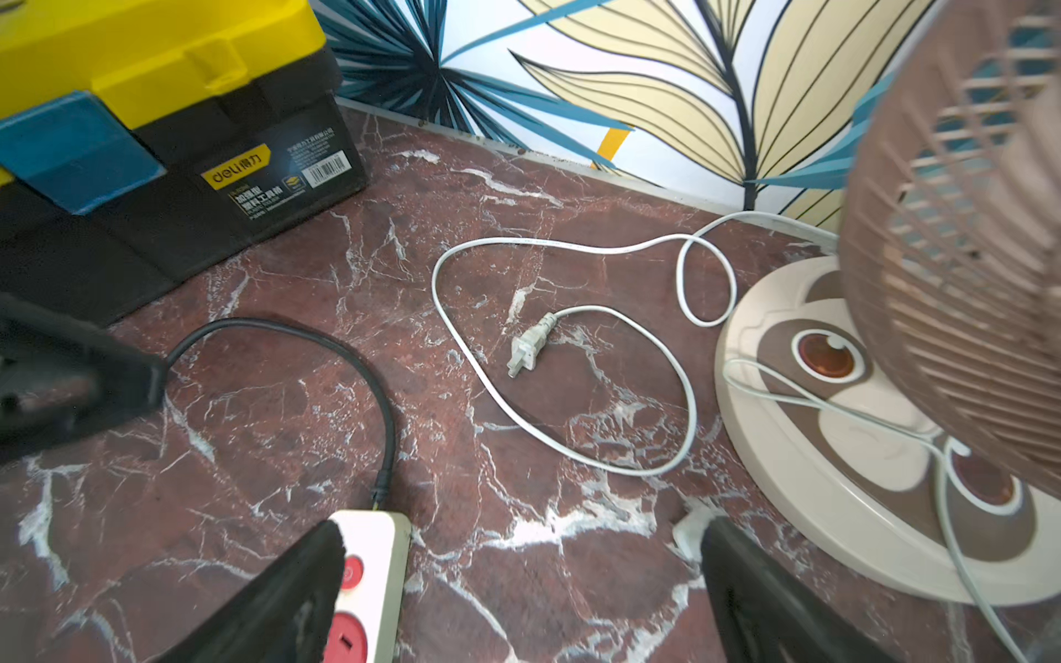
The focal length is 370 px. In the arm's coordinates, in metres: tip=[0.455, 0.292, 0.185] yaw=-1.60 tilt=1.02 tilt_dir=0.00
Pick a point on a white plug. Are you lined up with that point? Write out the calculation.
White plug: pixel (528, 343)
Spot straight below the gripper: (536, 561)
Gap right in the image: about -0.004 m
Gap up in the image: about 0.129 m
Image right, in the arm's axes = (cos(yaw), sin(yaw)) = (cos(-1.60), sin(-1.60)) = (-0.029, -1.000)
Image up, in the arm's axes = (-sin(yaw), cos(yaw)) = (1.000, -0.029)
Move = gap right * image right + gap up * image up = -0.004 * (-0.029, -1.000) + 0.129 * (1.000, -0.029) = (0.129, 0.000) m
New position = tip + move = (0.455, 0.292) + (0.129, 0.000) = (0.584, 0.292) m
Length of the move = sqrt(0.129^2 + 0.000^2) = 0.129 m
Lined up (within 0.02 m)? 0.129 >= 0.02, so no
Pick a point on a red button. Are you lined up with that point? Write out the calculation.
Red button: pixel (355, 569)
Spot straight below the gripper: (536, 561)
Gap right in the image: about -0.106 m
Gap up in the image: about -0.005 m
Image right, in the arm's axes = (cos(yaw), sin(yaw)) = (cos(-1.60), sin(-1.60)) = (-0.029, -1.000)
Image up, in the arm's axes = (-sin(yaw), cos(yaw)) = (1.000, -0.029)
Move = gap right * image right + gap up * image up = -0.106 * (-0.029, -1.000) + (-0.005) * (1.000, -0.029) = (-0.002, 0.106) m
New position = tip + move = (0.455, 0.292) + (-0.002, 0.106) = (0.453, 0.398) m
Length of the move = sqrt((-0.002)^2 + 0.106^2) = 0.106 m
Lined up (within 0.02 m)? 0.106 >= 0.02, so no
